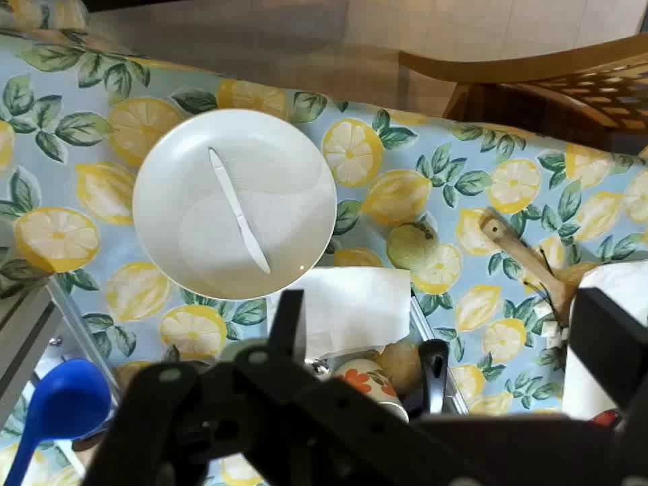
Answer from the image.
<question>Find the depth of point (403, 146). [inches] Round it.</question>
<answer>23</answer>
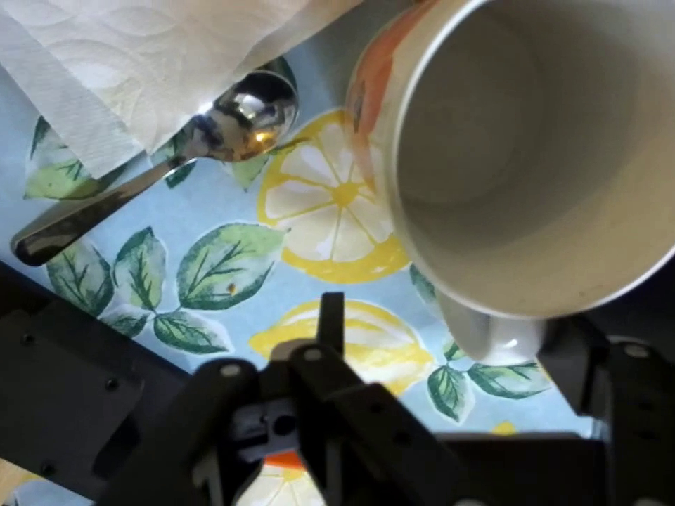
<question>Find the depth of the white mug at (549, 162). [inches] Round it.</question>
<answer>7</answer>
